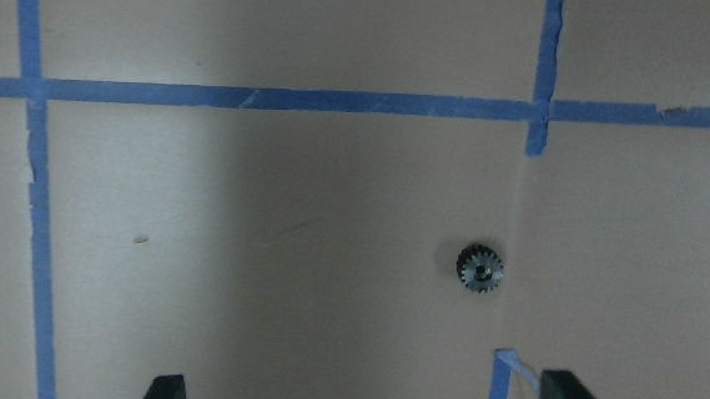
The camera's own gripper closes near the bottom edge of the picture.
Q1. Is the bearing gear near (481, 271) on the left or right of the gripper as seen in the photo?
A1. Right.

Q2. Along the tool's pointing axis, how far past the tip is the bearing gear near (481, 271)?
A2. 5.1 in.

